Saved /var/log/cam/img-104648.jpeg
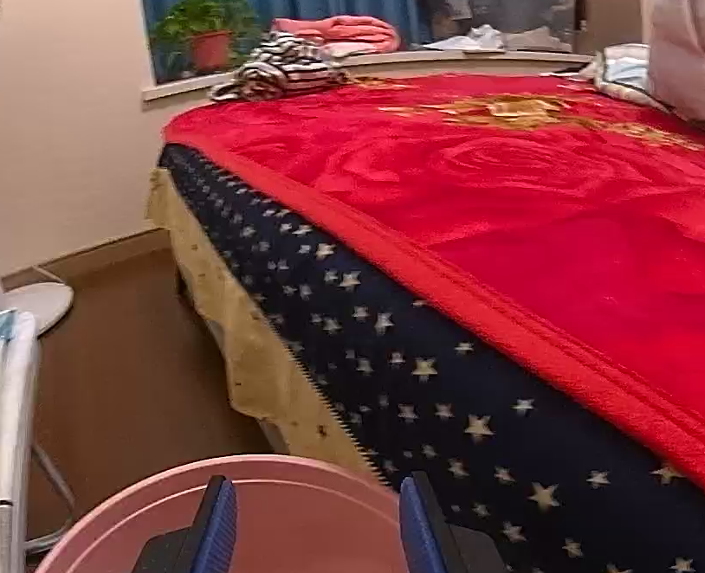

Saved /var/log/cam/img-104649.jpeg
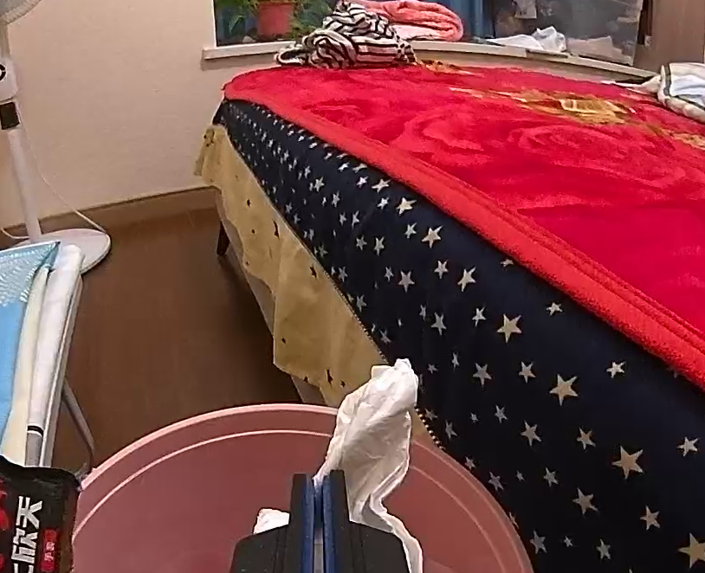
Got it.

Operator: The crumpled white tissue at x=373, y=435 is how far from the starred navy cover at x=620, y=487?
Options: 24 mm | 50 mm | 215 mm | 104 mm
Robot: 104 mm
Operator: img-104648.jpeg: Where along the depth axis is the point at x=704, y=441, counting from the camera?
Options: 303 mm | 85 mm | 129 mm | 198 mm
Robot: 129 mm
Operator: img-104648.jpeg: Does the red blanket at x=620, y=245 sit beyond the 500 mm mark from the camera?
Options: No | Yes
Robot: No
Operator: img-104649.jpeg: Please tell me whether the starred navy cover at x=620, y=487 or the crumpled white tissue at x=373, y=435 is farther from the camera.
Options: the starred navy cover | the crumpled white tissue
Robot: the starred navy cover
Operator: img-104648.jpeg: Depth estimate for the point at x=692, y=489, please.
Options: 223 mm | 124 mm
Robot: 124 mm
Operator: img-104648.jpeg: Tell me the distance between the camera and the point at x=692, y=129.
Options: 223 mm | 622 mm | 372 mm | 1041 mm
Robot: 622 mm
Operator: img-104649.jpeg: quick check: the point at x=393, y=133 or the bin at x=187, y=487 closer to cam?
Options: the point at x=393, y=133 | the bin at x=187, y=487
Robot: the bin at x=187, y=487
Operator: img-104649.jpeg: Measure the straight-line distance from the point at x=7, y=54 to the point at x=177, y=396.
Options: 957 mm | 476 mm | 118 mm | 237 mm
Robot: 957 mm
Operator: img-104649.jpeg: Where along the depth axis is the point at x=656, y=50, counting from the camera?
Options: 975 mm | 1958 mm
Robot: 1958 mm
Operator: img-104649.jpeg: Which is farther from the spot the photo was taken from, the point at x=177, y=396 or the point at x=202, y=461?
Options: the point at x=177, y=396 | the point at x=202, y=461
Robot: the point at x=177, y=396
